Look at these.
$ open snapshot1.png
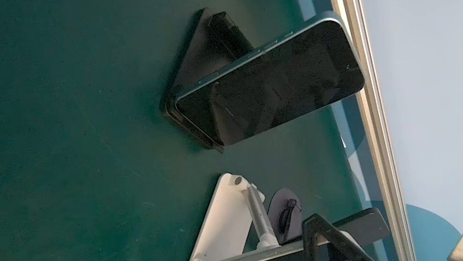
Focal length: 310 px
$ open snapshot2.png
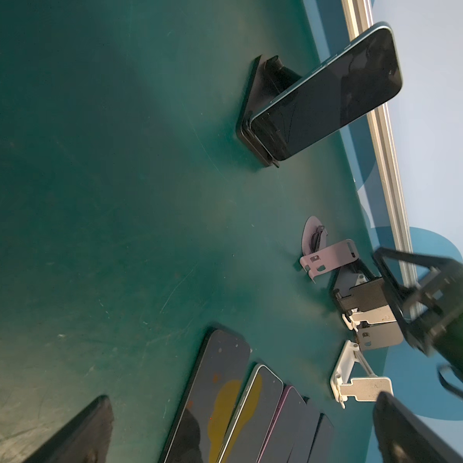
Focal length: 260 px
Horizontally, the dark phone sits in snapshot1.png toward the right.
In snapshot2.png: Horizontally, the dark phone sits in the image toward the right.
